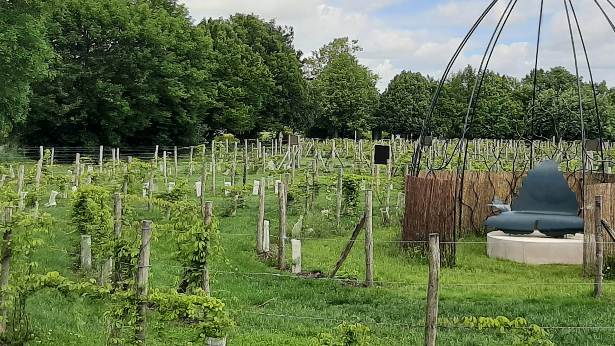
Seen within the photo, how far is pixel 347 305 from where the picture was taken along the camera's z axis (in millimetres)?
9970

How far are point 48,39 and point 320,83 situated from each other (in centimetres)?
3243

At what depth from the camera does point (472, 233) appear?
1523 centimetres

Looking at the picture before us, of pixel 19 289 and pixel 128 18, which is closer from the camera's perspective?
pixel 19 289

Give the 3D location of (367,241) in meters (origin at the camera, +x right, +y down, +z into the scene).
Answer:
(0.94, 1.06, 11.07)

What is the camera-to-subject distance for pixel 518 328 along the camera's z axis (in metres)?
7.43

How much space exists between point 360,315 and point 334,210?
1035cm

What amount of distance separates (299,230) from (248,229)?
7.24ft

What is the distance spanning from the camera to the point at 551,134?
53992mm

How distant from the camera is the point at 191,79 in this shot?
44.8 metres

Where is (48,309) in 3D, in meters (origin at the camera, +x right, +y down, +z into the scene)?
(-3.37, 1.77, 9.70)

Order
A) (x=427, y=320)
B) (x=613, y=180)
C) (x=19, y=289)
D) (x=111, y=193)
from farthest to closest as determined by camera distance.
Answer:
(x=613, y=180) > (x=111, y=193) > (x=19, y=289) > (x=427, y=320)

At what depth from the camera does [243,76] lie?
174ft

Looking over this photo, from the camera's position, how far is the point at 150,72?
4212cm

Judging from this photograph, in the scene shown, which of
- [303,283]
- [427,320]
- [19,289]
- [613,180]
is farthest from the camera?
[613,180]

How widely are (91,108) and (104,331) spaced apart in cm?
3450

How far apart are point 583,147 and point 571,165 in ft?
45.0

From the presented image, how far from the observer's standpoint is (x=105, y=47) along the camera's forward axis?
4246 cm

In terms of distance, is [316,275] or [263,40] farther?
[263,40]

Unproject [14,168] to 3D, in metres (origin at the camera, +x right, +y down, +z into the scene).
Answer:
(-11.66, -0.21, 29.41)

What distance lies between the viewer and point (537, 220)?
12.6 metres

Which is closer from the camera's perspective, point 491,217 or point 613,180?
point 491,217

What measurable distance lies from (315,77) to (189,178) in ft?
166
